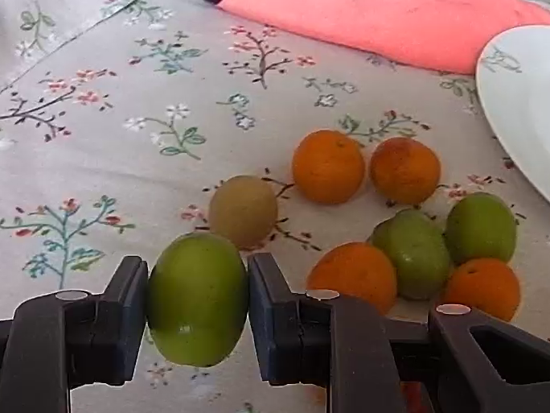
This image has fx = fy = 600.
- Can I get the width of the orange at column 329, row 166?
[A] 1.6 centimeters
[B] 3.1 centimeters
- B
- Give the depth of the green fruit at column 199, row 274 relative to the camera.
[A] 6.3 centimeters
[B] 13.7 centimeters
[C] 30.0 centimeters
[D] 2.9 centimeters
- B
- How far is the green fruit at column 199, row 274 from the orange at column 329, row 166?
[A] 23.3 centimeters
[B] 45.8 centimeters
[C] 11.8 centimeters
- C
